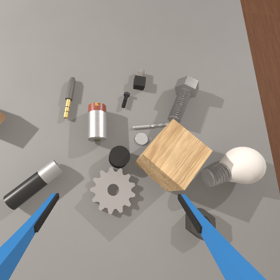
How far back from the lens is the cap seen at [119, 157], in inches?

9.5

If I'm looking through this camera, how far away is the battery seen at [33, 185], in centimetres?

21.0

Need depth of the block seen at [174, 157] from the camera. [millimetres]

215

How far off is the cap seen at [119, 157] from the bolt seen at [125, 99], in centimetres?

9.4

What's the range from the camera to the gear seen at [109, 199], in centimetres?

23.7

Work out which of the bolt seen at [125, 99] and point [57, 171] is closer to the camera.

point [57, 171]

